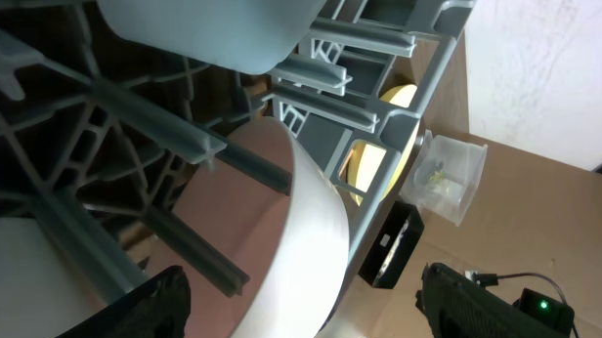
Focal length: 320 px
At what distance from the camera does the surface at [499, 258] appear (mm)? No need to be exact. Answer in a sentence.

It's about 984 mm away.

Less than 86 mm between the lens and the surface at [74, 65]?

no

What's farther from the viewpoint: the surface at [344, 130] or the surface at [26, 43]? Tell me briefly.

the surface at [344, 130]

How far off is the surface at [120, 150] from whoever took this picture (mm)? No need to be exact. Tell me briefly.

158 mm.

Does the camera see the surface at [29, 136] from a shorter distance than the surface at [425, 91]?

yes

